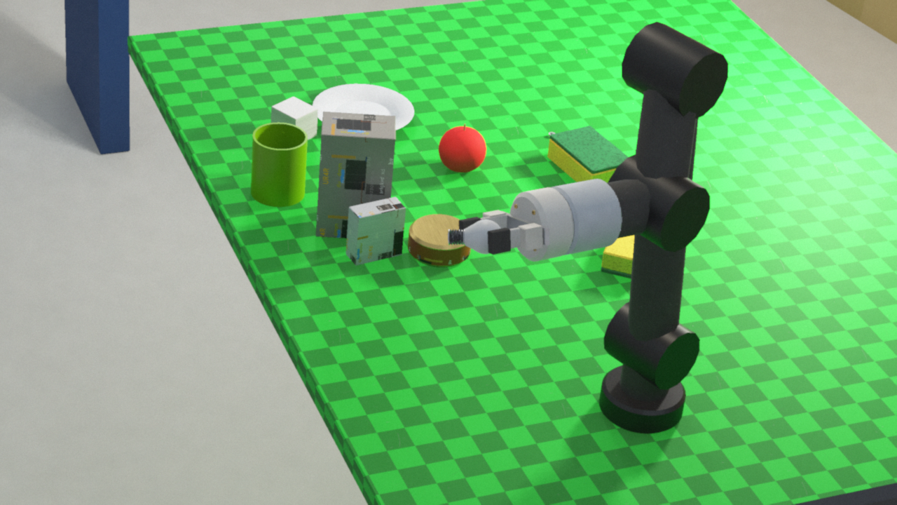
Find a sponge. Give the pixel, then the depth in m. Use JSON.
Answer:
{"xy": [584, 154], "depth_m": 2.844}

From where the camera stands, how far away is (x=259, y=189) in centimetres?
272.4

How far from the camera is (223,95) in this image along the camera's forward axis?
2.980 meters

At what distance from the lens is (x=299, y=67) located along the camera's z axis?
3.072 m

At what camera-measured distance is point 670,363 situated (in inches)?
91.66

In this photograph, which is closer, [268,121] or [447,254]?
[447,254]

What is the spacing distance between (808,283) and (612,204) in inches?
27.58

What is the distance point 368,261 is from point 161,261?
168.7 cm

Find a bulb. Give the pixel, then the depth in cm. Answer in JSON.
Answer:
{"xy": [473, 236], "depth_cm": 201.0}

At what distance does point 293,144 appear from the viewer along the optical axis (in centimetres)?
275.3

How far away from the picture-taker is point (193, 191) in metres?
4.485

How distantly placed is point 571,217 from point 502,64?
3.720 ft

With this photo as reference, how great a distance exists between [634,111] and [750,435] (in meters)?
0.789

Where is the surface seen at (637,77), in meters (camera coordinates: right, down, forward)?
(0.202, -0.187, 2.119)

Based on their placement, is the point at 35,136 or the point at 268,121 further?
the point at 35,136

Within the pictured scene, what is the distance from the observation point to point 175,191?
4.477 m

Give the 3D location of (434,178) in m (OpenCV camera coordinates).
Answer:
(-0.021, -0.106, 2.829)

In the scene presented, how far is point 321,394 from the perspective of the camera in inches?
94.01

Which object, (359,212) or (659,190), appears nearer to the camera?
(659,190)
